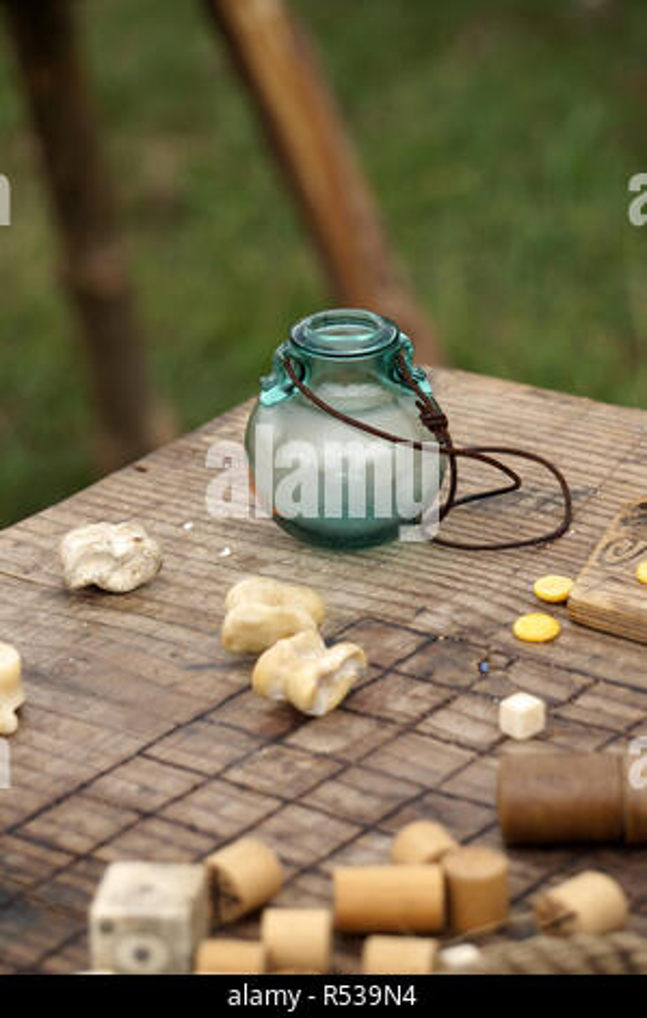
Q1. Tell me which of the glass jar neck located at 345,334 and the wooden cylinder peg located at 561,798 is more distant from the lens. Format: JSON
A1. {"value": "glass jar neck"}

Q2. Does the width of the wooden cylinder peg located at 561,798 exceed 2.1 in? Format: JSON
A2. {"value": false}

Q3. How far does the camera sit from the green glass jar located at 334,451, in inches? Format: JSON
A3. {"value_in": 29}

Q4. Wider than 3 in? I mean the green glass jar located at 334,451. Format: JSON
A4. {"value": false}

